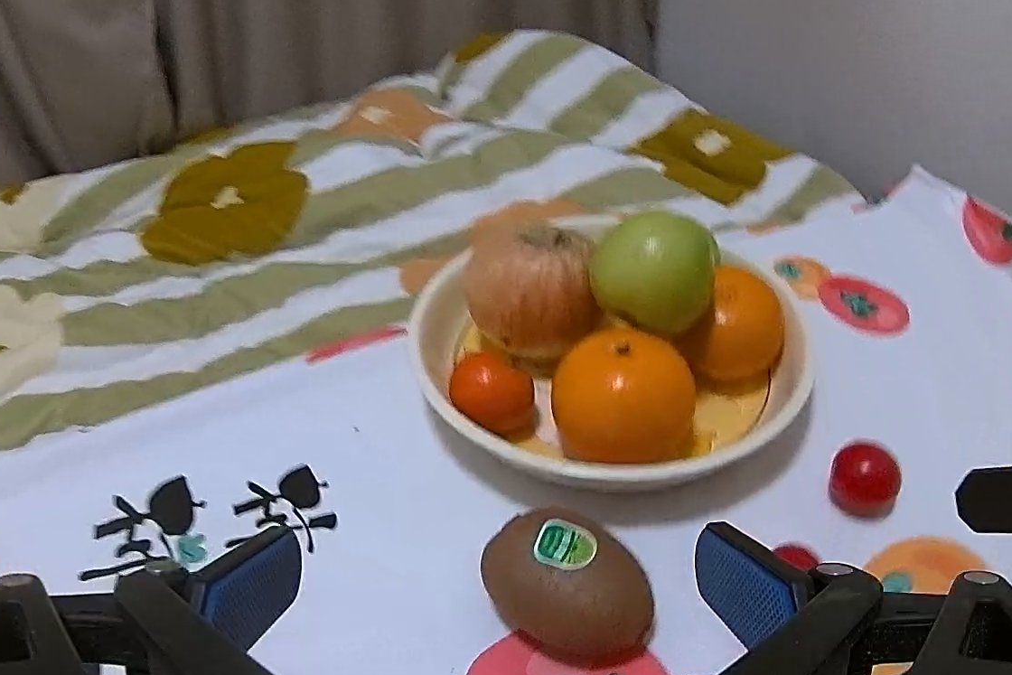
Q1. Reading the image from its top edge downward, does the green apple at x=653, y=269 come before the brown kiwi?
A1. Yes

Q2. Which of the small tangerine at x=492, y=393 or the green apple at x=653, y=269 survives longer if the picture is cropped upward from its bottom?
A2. The green apple

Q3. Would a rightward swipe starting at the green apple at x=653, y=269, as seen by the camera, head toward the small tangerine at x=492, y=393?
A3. No

